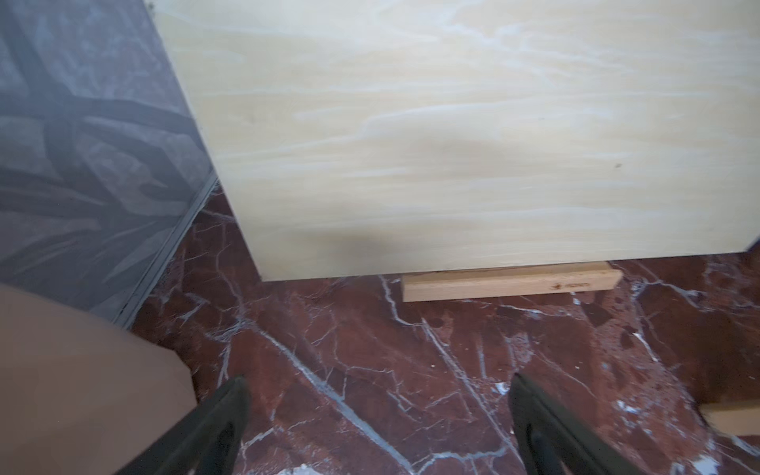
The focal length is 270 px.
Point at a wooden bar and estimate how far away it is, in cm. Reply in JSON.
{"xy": [584, 276], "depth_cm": 23.4}
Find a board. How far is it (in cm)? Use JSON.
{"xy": [420, 135], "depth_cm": 16.7}
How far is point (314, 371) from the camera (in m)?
0.26
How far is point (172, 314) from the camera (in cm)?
27.5
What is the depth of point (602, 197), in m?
0.20
